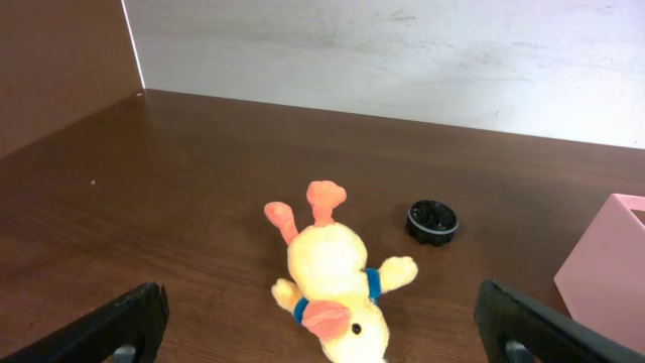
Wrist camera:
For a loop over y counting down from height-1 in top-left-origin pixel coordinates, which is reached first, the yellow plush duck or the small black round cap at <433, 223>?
the yellow plush duck
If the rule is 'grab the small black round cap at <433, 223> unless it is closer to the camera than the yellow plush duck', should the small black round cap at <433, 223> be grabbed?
yes
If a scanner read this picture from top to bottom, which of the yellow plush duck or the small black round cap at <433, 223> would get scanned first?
the small black round cap
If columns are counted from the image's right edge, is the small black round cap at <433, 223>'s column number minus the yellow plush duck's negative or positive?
negative
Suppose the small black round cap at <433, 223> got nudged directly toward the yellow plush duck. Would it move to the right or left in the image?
left
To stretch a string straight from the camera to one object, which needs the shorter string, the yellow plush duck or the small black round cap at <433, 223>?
the yellow plush duck
